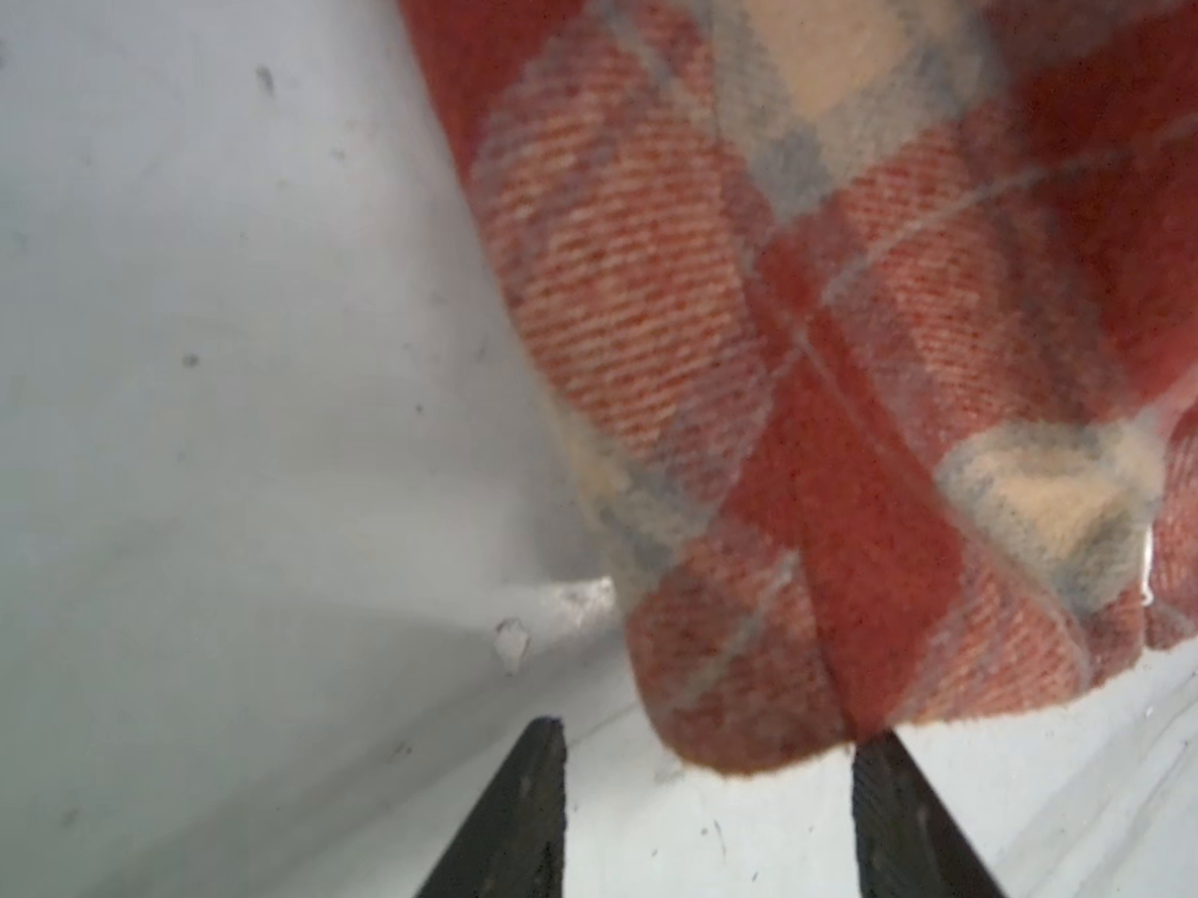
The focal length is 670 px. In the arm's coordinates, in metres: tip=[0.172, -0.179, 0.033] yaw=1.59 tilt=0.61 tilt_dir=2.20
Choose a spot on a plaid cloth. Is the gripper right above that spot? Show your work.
Plaid cloth: at (895, 38)
Where the gripper would land: (624, 670)
Offset right in the image ~ 0.019 m
Offset up in the image ~ 0.088 m
Image right, in the arm's axes = (cos(yaw), sin(yaw)) = (cos(1.59), sin(1.59)) = (-0.019, 1.000)
Image up, in the arm's axes = (-sin(yaw), cos(yaw)) = (-1.000, -0.019)
Move = offset right * image right + offset up * image up = 0.019 * (-0.019, 1.000) + 0.088 * (-1.000, -0.019) = (-0.088, 0.017) m
Goal = tip + move = (0.172, -0.179) + (-0.088, 0.017) = (0.084, -0.162) m
Distance to move = sqrt((-0.088)**2 + 0.017**2) = 0.090 m
Lined up (within 0.02 m)? 0.090 >= 0.02, so no
